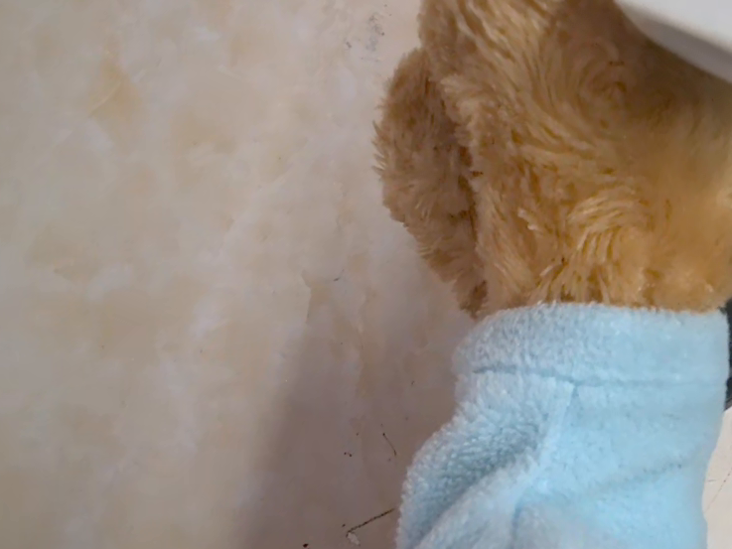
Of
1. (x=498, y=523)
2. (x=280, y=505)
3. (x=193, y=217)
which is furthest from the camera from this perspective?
(x=193, y=217)

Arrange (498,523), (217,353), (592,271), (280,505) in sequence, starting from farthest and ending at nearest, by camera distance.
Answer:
(217,353) → (280,505) → (592,271) → (498,523)

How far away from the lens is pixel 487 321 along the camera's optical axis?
12.8cm

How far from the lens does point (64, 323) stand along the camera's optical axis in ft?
1.270

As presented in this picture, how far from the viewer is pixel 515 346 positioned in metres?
0.118

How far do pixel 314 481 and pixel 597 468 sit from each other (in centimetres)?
22.6

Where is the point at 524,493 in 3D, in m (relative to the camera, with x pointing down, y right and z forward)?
(0.033, 0.026, 0.103)

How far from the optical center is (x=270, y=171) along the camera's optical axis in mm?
398

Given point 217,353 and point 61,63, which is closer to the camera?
point 217,353

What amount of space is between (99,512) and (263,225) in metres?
0.151

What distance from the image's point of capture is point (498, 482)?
0.106m

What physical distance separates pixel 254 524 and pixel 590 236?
0.245 metres

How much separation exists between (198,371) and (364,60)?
190 mm

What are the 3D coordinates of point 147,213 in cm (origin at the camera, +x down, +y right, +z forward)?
(-2.8, -11.0, 40.4)

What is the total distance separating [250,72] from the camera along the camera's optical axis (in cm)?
43.1

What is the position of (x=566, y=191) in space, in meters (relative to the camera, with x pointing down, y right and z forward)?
(-0.015, 0.038, 0.121)

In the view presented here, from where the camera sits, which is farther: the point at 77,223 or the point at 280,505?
the point at 77,223

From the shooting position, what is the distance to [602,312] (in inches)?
4.51

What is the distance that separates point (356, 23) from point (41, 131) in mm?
187

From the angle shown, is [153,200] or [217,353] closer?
[217,353]

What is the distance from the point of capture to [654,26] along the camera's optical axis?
0.095 m

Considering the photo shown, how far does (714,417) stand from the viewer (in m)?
0.122

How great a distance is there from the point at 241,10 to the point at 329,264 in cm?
17.6
